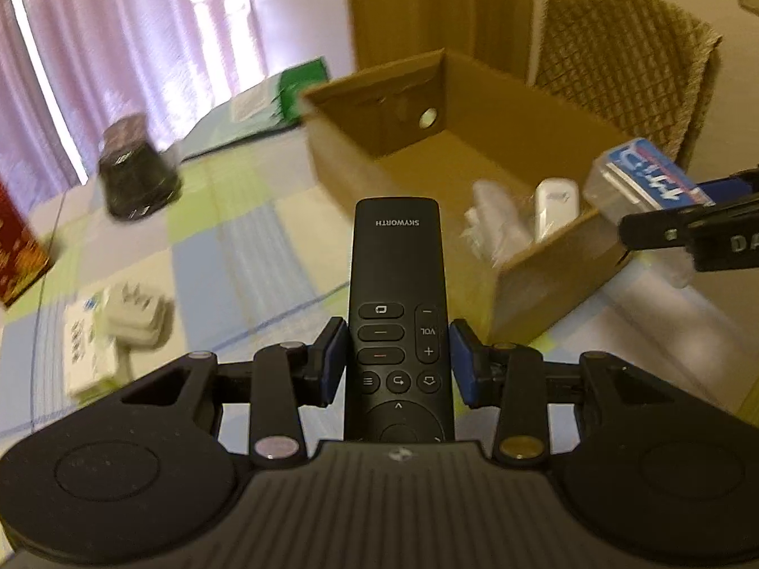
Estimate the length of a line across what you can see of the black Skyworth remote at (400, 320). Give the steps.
True size ≈ 3.7 cm
Opposite edges: (348, 320), (447, 320)
Apparent size = 447 - 348 = 99 px
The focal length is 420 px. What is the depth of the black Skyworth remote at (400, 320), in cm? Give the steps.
Distance from the camera = focal length · true size / apparent size = 420 · 3.7 / 99 = 15.7 cm
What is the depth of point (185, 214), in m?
0.505
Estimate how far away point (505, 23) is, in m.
0.914
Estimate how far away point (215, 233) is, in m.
0.474
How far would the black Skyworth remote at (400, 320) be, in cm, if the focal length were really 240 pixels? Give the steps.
Distance from the camera = focal length · true size / apparent size = 240 · 3.7 / 99 = 9.0 cm
